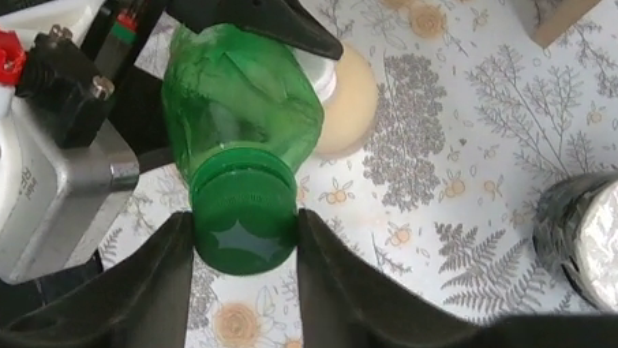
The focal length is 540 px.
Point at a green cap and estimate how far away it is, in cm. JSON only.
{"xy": [242, 189], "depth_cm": 14.2}
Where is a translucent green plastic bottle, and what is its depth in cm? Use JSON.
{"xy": [242, 105], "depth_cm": 18.6}
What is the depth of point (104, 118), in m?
0.120
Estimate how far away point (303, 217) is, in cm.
13.8
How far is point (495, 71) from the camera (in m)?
0.438
